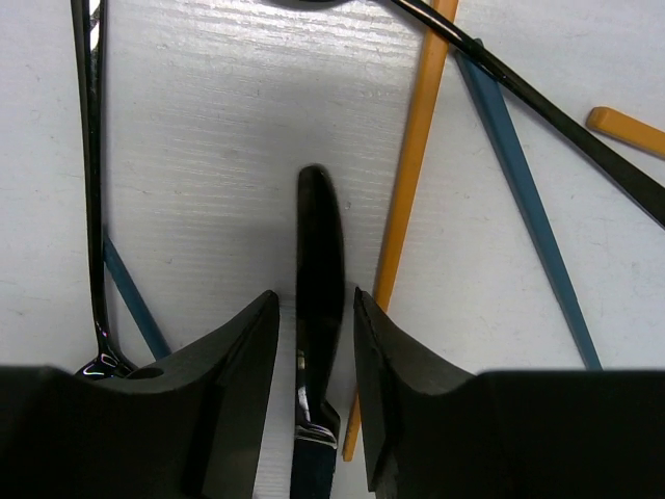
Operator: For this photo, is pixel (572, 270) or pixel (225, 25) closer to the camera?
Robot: pixel (225, 25)
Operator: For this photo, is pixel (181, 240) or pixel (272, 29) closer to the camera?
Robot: pixel (272, 29)
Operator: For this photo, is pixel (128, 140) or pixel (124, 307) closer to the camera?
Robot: pixel (128, 140)
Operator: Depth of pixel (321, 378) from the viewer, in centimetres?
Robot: 15.8 centimeters
